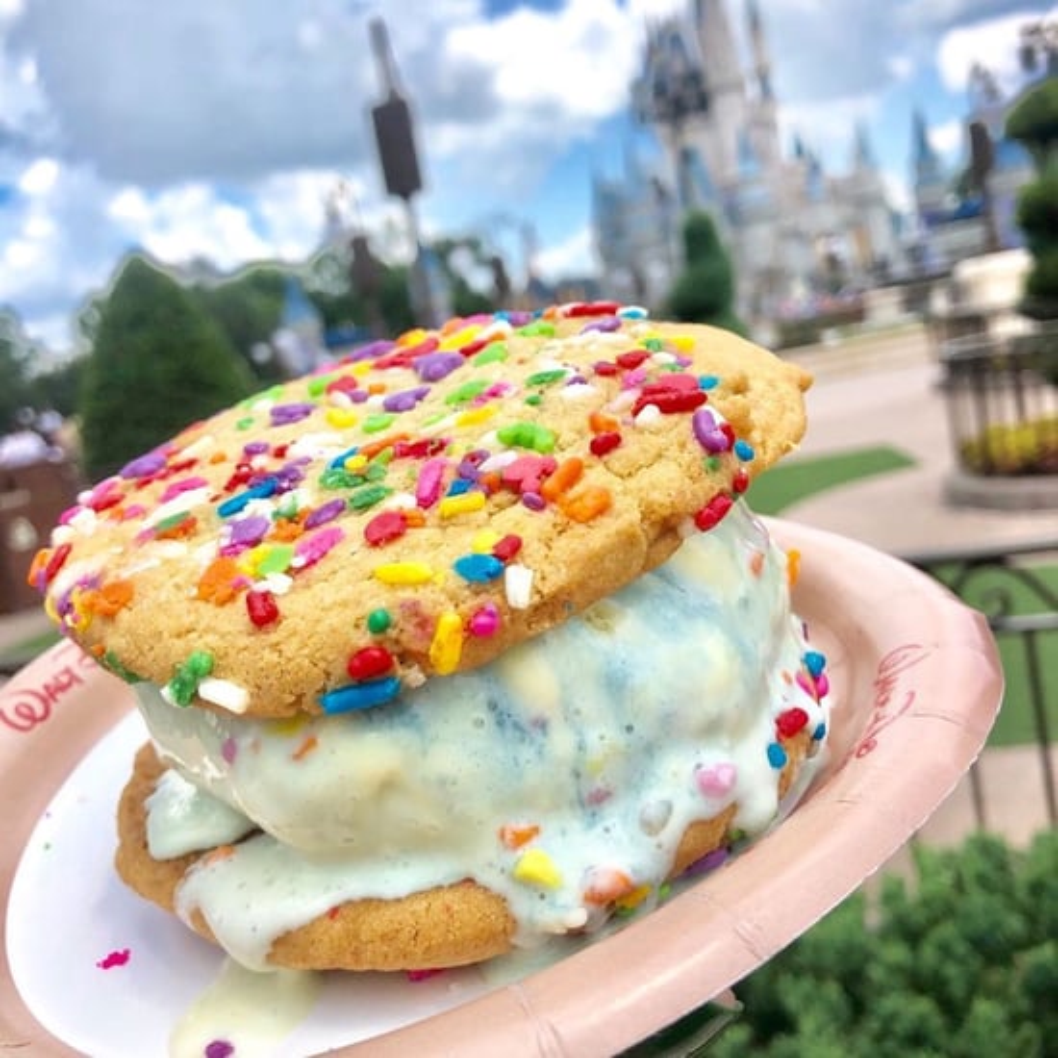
Roughly how long would you say the top cookie is, in centimeters?
9.9
What is the direct line distance between the yellow sprinkle near (447, 643) and the top cookie near (412, 504), in centimeters?
2.5
